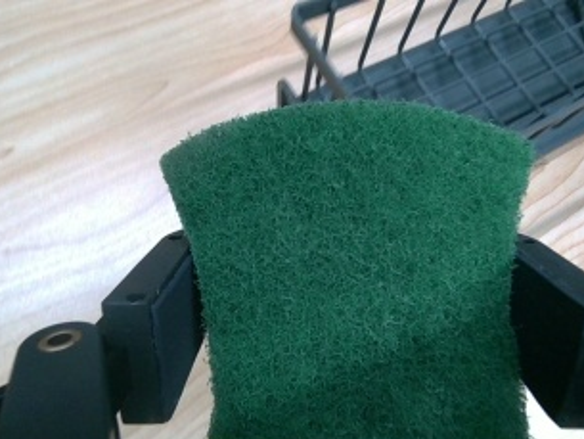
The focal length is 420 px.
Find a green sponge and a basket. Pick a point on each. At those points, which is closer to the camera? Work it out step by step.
Green sponge: at (347, 200), depth ≈ 7.3 cm
Basket: at (539, 66), depth ≈ 27.9 cm
Depths: 7.3 < 27.9
Closer: green sponge
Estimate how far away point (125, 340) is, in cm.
6.9
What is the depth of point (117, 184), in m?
0.243
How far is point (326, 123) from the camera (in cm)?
7.1
